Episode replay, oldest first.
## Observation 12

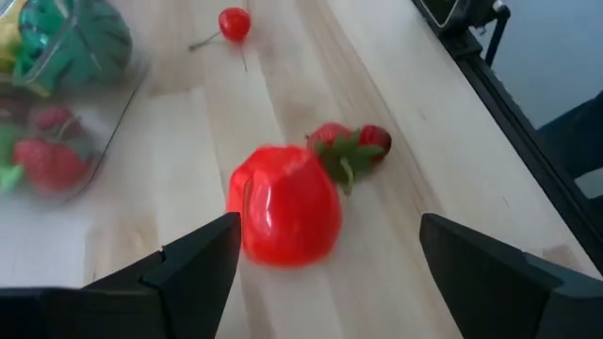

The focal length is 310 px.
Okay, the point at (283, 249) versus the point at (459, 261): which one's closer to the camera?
Looks like the point at (459, 261).

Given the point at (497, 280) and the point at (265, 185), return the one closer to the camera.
The point at (497, 280), it seems.

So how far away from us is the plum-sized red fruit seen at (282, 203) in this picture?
It's about 5.4 in away.

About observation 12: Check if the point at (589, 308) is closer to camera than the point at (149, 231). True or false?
true

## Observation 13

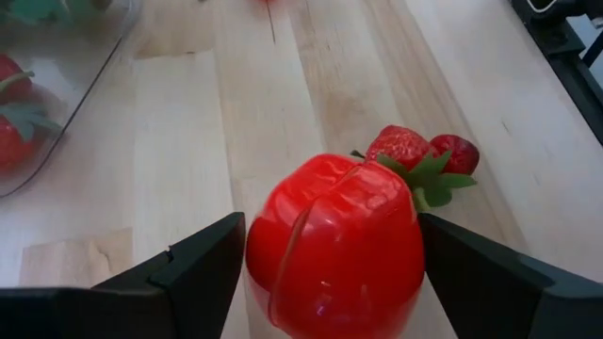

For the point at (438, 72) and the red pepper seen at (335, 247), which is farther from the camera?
The point at (438, 72) is deeper.

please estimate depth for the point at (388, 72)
Approximately 6.6 in.

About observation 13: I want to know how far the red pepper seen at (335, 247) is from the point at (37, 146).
5.7 in

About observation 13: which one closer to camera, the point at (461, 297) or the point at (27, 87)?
The closer one is the point at (461, 297).

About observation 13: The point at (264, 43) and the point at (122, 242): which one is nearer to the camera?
That would be the point at (122, 242).

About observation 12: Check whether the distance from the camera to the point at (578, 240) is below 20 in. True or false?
true

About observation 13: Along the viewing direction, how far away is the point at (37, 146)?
5.4 in or so.

